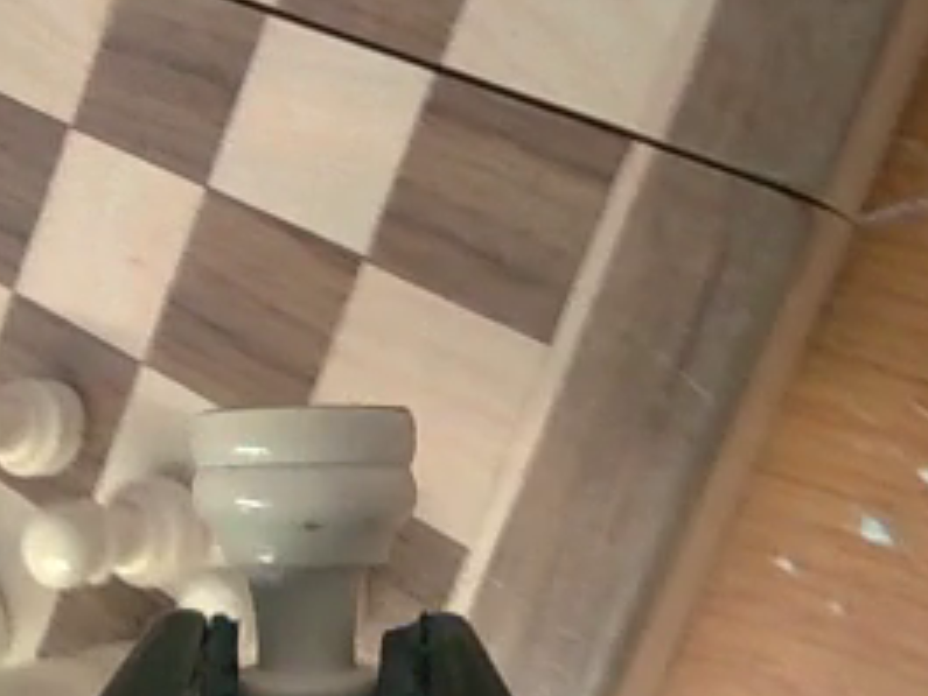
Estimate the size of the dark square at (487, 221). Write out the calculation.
Actual size ≈ 2.8 cm
Edges: (456, 301), (534, 106)
Apparent size = √((534 − 456)² + (301 − 106)²) = 210 px
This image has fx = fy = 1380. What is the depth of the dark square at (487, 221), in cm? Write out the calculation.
Distance = focal length × actual size / apparent size = 1380 × 2.8 / 210 = 18.4 cm
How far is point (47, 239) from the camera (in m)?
0.23
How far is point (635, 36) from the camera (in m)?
0.18
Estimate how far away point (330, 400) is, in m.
0.20
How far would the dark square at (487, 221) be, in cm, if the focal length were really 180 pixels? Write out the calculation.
Distance = focal length × actual size / apparent size = 180 × 2.8 / 210 = 2.4 cm
